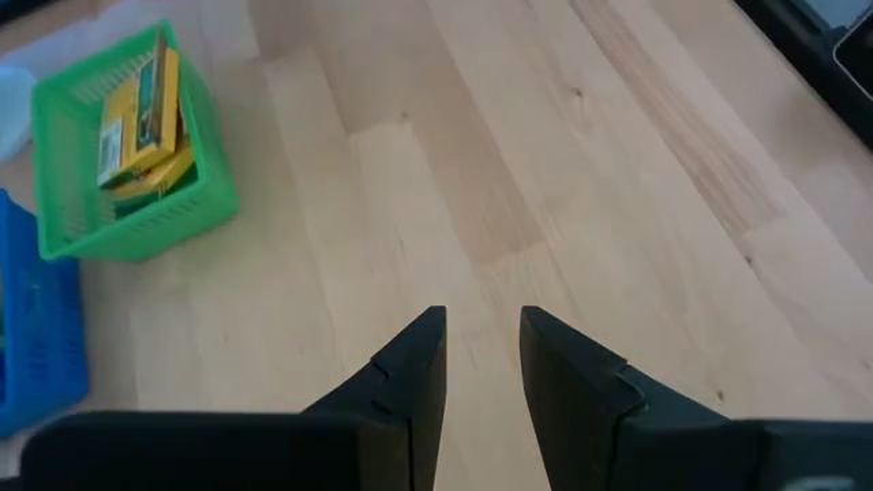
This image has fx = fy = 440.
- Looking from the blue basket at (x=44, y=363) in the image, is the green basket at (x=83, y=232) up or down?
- Up
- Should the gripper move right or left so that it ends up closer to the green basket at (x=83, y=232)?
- Left
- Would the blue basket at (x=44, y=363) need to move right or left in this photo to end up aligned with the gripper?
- Right
